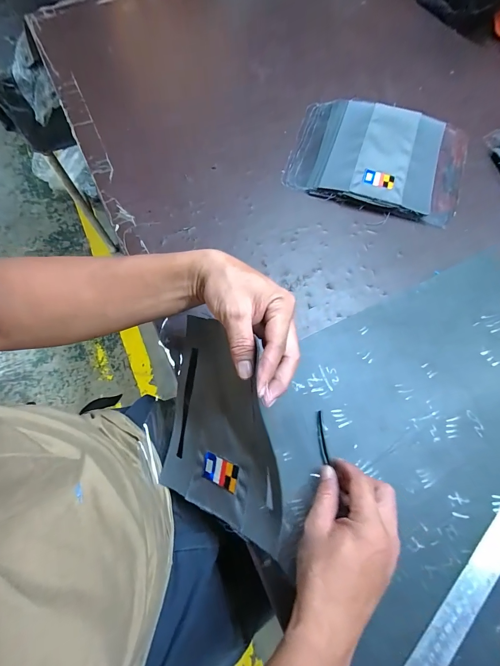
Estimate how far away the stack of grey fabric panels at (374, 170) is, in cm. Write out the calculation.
Edges: (296, 138), (460, 180)
Actual span ~ 28.7 cm
Span in the image = sqrt((460 - 296)**2 + (180 - 138)**2) = 169 px
Focal length ~ 310 px
Depth = focal length * actual span / span in the image = 310 * 28.7 / 169 = 52.6 cm
